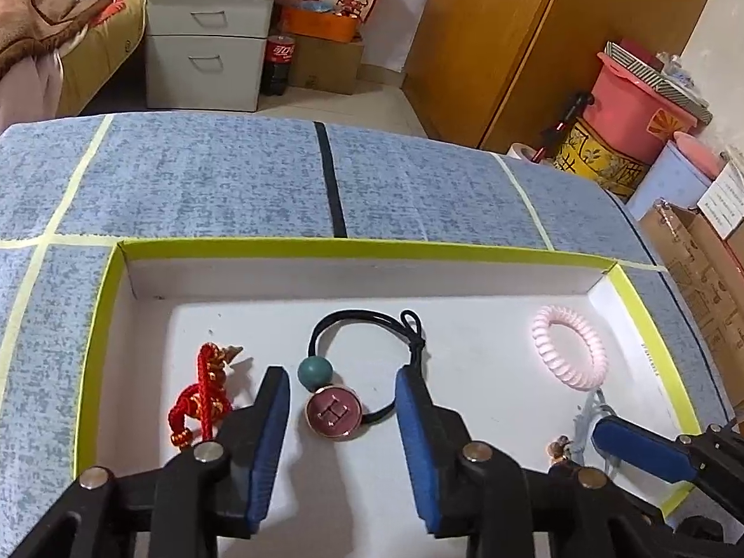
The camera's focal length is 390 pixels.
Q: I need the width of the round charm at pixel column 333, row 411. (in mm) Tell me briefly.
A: 20 mm or so.
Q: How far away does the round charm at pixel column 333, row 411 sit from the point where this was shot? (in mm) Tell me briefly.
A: About 134 mm.
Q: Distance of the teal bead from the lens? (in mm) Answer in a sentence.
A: That's 141 mm.
